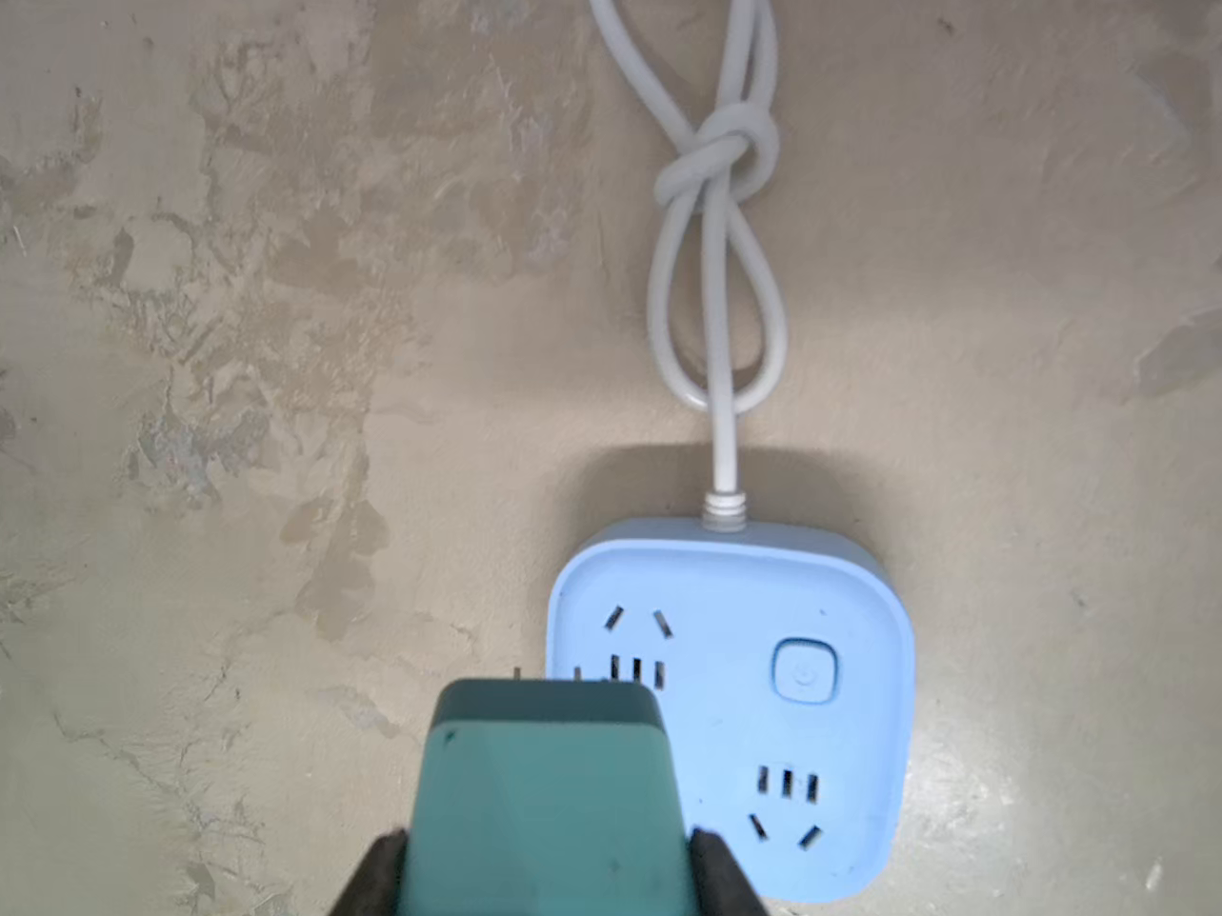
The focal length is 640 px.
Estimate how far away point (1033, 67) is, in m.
0.151
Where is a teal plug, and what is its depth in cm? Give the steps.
Pixel: (545, 866)
Edge pixels: (404, 860), (688, 860)
Apparent span = 688 − 404 = 284 px
Real span ≈ 3.7 cm
Depth = focal length × real span / apparent span = 640 × 3.7 / 284 = 8.3 cm
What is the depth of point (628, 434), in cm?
20.1
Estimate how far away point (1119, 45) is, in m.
0.145
